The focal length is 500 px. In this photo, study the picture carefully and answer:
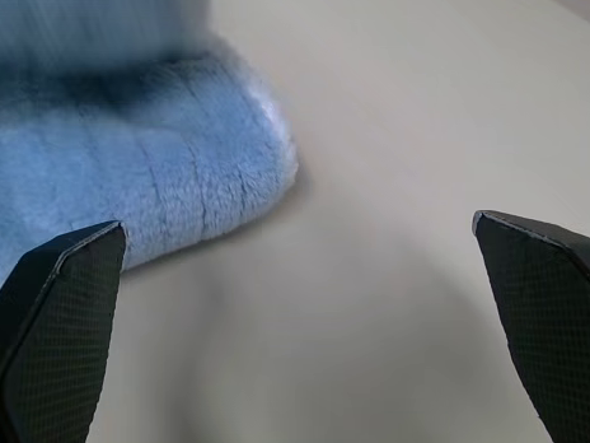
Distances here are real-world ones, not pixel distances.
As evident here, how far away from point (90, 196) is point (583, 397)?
115 mm

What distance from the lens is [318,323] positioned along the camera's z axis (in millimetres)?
144

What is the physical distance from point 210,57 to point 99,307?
120 millimetres

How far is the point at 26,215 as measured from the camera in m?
0.12

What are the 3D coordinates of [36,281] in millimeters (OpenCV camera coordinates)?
(-36, 8, 68)

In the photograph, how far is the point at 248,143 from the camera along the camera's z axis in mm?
159

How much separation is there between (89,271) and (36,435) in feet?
0.09

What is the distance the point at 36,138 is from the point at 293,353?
95 millimetres

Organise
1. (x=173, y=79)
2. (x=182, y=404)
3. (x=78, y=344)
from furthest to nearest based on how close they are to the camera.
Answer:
(x=173, y=79) > (x=182, y=404) > (x=78, y=344)

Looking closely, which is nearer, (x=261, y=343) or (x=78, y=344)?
(x=78, y=344)

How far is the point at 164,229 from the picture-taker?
13.8 cm

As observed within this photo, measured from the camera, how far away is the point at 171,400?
0.401 feet

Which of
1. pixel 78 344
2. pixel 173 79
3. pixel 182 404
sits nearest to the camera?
pixel 78 344

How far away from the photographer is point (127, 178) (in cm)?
13.6

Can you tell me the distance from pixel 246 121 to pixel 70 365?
108mm

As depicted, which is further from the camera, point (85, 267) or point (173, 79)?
point (173, 79)

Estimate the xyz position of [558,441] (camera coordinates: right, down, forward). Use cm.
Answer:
(4.0, 3.3, 8.0)

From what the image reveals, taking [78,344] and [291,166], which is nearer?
[78,344]

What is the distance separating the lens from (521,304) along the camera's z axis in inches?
3.54

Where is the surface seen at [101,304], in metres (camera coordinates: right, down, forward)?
(-0.034, 0.015, 0.086)

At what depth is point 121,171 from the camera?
0.449ft

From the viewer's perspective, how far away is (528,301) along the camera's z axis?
0.289ft
